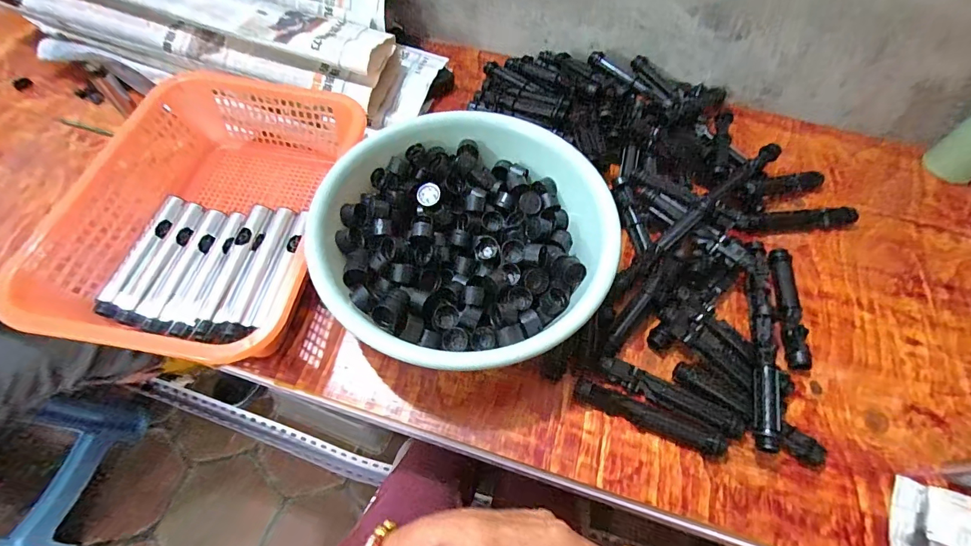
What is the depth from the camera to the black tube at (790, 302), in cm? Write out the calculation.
Edge pixels: (779, 248), (799, 371)
Real span across the view ≈ 14.1 cm
Apparent span = √((799 − 779)² + (371 − 248)²) = 125 px
Focal length ≈ 430 px
Depth = focal length × real span ÷ apparent span = 430 × 14.1 ÷ 125 = 48.5 cm
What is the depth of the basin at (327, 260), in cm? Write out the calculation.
Edge pixels: (301, 245), (621, 243)
Real span across the view ≈ 34.7 cm
Apparent span = √((621 − 301)² + (245 − 243)²) = 320 px
Depth = focal length × real span ÷ apparent span = 430 × 34.7 ÷ 320 = 46.6 cm
